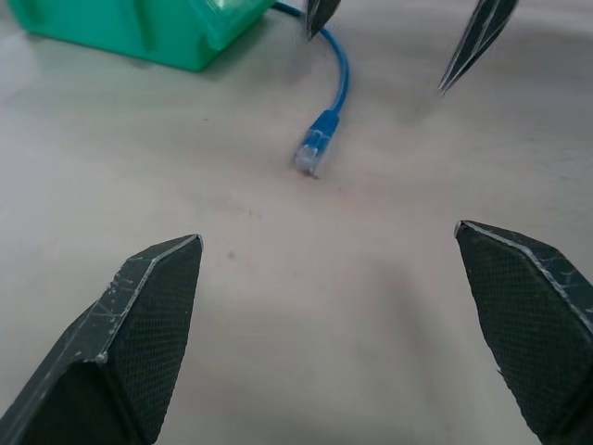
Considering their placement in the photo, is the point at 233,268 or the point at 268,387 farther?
the point at 233,268

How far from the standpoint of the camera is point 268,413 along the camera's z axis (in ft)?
0.304

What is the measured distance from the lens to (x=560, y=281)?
65 mm

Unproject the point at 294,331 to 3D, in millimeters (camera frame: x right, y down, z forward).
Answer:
(-1, 33, 111)

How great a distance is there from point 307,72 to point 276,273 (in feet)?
0.445

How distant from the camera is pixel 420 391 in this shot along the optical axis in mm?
98

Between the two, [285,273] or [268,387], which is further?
[285,273]

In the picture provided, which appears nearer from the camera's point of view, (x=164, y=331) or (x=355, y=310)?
(x=164, y=331)

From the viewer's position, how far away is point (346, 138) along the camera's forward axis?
0.171m

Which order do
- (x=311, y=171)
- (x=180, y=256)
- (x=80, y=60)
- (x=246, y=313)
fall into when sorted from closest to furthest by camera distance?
(x=180, y=256)
(x=246, y=313)
(x=311, y=171)
(x=80, y=60)

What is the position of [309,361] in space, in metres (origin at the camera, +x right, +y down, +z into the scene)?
(0.003, 0.040, 0.106)

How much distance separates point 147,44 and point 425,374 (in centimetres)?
21.5

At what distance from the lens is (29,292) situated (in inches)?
4.64

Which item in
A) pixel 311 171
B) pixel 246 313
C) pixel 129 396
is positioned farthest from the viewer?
pixel 311 171

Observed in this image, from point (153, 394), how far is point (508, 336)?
0.238 ft

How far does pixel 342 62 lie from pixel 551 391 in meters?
0.195

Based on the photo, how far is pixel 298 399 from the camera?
9.8cm

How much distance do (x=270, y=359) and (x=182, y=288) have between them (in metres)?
0.037

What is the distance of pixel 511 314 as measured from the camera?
7.5 cm

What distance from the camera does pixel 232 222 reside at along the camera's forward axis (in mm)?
140

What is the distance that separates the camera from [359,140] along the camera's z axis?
170 millimetres

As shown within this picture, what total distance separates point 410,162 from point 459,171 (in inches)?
0.83

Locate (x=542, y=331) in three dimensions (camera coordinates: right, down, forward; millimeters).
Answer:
(45, 20, 66)
